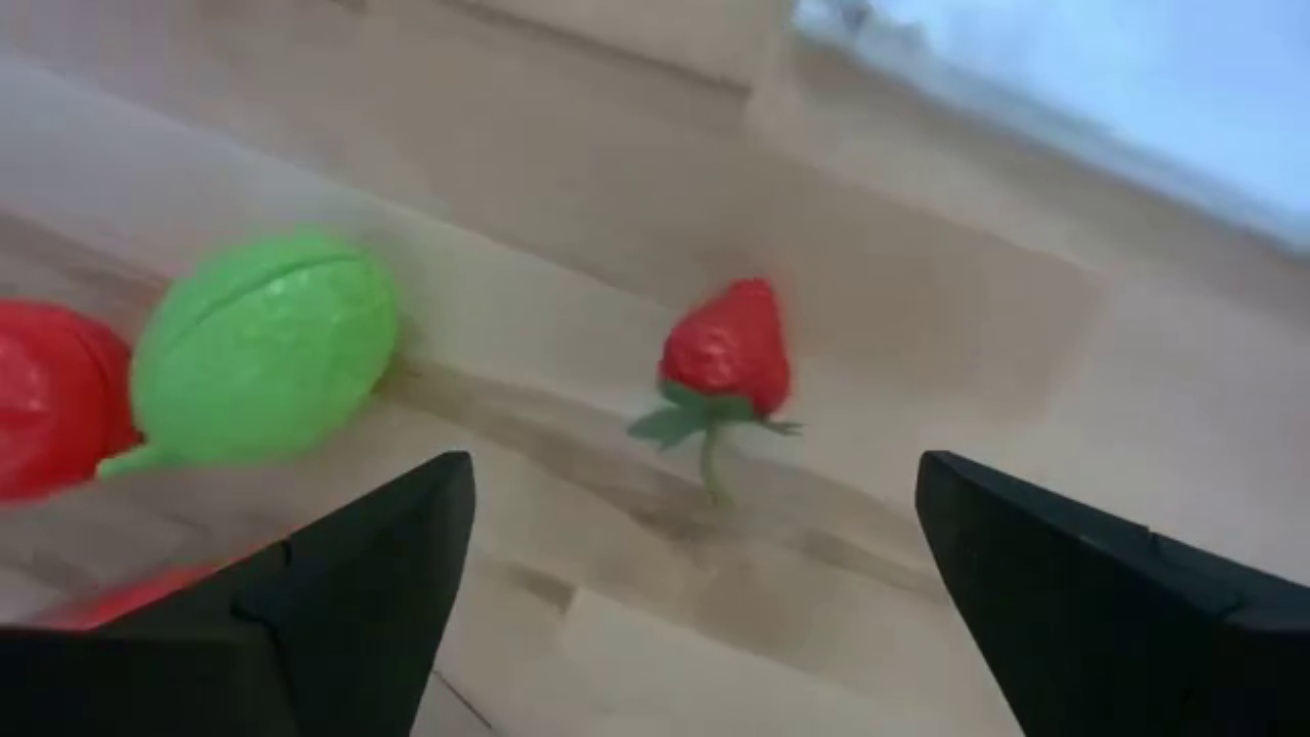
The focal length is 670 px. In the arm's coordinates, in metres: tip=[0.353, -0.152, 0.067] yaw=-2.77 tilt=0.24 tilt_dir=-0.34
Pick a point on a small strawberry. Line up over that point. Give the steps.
Small strawberry: at (721, 353)
Going straight down, the gripper lands at: (732, 413)
Gap right in the picture ≈ -0.002 m
Gap up in the picture ≈ 0.014 m
Picture right, in the arm's axes = (cos(yaw), sin(yaw)) = (cos(-2.77), sin(-2.77)) = (-0.932, -0.363)
Picture up, in the arm's axes = (-sin(yaw), cos(yaw)) = (0.363, -0.932)
Move = gap right × picture right + gap up × picture up = -0.002 × (-0.932, -0.363) + 0.014 × (0.363, -0.932) = (0.007, -0.012) m
Goal = tip + move = (0.353, -0.152) + (0.007, -0.012) = (0.360, -0.164) m
Distance to move = √(0.007² + (-0.012)²) = 0.014 m
Lined up to begin with (within 0.02 m)? 0.014 < 0.02, so yes
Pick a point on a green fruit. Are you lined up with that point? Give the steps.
Green fruit: at (258, 351)
Going straight down, the gripper lands at: (732, 413)
Gap right in the picture ≈ -0.104 m
Gap up in the picture ≈ 0.014 m
Picture right, in the arm's axes = (cos(yaw), sin(yaw)) = (cos(-2.77), sin(-2.77)) = (-0.932, -0.363)
Picture up, in the arm's axes = (-sin(yaw), cos(yaw)) = (0.363, -0.932)
Move = gap right × picture right + gap up × picture up = -0.104 × (-0.932, -0.363) + 0.014 × (0.363, -0.932) = (0.102, 0.025) m
Goal = tip + move = (0.353, -0.152) + (0.102, 0.025) = (0.455, -0.127) m
Distance to move = √(0.102² + 0.025²) = 0.105 m
Lined up (within 0.02 m)? 0.105 ≥ 0.02, so no
